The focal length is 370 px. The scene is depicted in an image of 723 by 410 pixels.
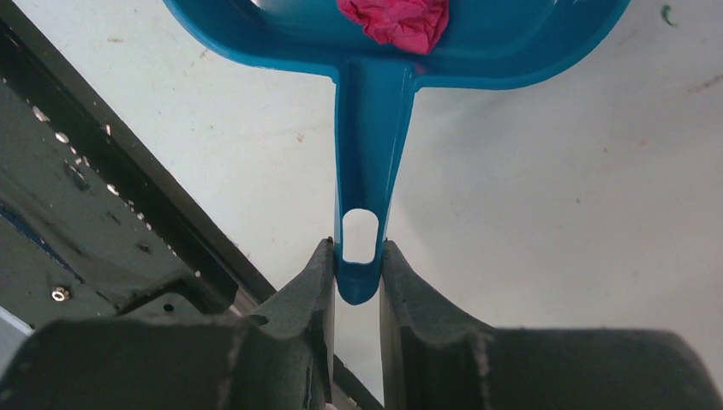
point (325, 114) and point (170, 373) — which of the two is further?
point (325, 114)

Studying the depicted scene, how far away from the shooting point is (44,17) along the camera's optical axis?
162 mm

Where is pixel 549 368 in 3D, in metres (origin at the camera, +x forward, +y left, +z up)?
(0.031, -0.016, -0.014)

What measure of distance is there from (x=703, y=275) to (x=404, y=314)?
0.914 ft

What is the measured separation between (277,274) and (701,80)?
25.3 cm

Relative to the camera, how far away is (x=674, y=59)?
17.9 centimetres

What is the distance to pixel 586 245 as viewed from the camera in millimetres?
230

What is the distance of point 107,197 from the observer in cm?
20.1

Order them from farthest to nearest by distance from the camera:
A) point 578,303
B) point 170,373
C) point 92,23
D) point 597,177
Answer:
point 578,303 → point 597,177 → point 92,23 → point 170,373

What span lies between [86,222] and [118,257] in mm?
27

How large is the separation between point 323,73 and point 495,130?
12.6 cm

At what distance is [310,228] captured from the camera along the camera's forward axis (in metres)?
0.217

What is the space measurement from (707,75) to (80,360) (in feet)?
0.857

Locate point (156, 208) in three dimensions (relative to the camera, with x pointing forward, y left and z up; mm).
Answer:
(211, 117, -2)

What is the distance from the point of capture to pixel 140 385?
3.0 cm

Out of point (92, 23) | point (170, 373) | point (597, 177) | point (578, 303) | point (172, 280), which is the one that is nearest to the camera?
point (170, 373)

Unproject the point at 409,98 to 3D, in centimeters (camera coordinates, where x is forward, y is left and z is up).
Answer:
(9.9, -1.3, 2.9)

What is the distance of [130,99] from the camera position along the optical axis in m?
0.179

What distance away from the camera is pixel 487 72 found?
0.098 m

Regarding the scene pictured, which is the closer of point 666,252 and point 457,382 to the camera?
point 457,382

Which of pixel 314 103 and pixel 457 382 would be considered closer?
pixel 457 382

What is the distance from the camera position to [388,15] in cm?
10.0

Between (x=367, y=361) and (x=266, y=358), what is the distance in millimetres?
254
